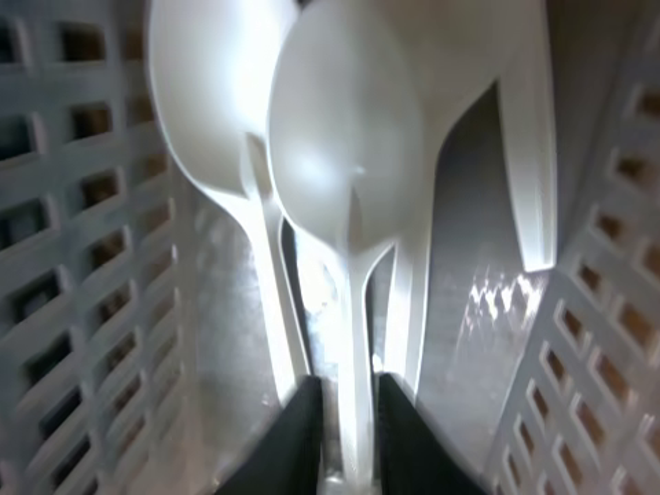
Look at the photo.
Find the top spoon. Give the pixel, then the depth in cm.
(347, 179), 10 cm
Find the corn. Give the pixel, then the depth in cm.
No corn in view, so I can't say.
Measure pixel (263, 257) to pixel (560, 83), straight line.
Around 9 cm
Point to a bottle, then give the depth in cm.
I can't tell, because I don't see any bottle.
